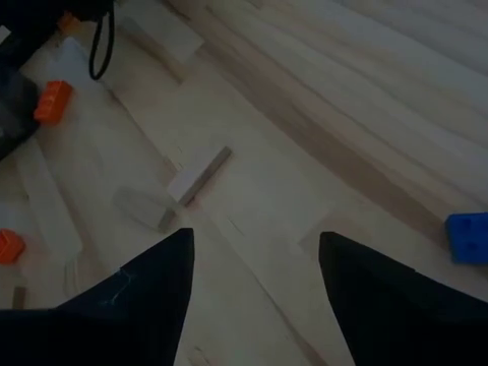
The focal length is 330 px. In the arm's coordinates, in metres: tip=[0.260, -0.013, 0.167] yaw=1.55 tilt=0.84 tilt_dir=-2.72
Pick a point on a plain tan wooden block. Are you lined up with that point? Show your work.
Plain tan wooden block: at (193, 176)
Where the gripper would land if lowered vertically: (340, 284)
Offset right in the picture ~ -0.131 m
Offset up in the picture ~ 0.110 m
Picture right, in the arm's axes = (cos(yaw), sin(yaw)) = (cos(1.55), sin(1.55)) = (0.021, 1.000)
Picture up, in the arm's axes = (-sin(yaw), cos(yaw)) = (-1.000, 0.021)
Move = offset right * picture right + offset up * picture up = -0.131 * (0.021, 1.000) + 0.110 * (-1.000, 0.021) = (-0.113, -0.129) m
Goal = tip + move = (0.260, -0.013) + (-0.113, -0.129) = (0.147, -0.142) m
Distance to move = sqrt((-0.113)**2 + (-0.129)**2) = 0.171 m
Lined up (within 0.02 m)? 0.171 >= 0.02, so no
